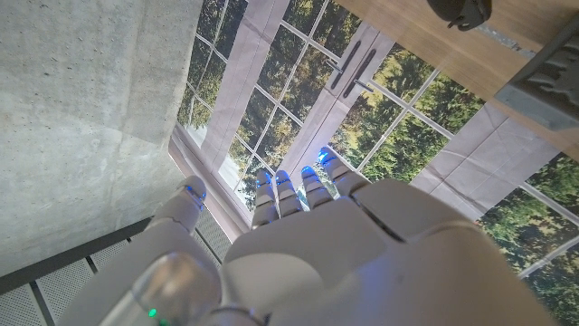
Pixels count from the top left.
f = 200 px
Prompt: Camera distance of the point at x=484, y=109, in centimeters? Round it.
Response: 43

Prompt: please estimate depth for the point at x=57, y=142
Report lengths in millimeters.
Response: 770

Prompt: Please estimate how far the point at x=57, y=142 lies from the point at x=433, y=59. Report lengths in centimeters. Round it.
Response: 123

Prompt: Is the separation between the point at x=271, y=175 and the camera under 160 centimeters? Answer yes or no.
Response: yes

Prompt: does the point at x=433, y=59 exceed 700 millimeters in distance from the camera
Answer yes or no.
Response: no

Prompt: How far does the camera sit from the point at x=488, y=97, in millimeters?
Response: 394

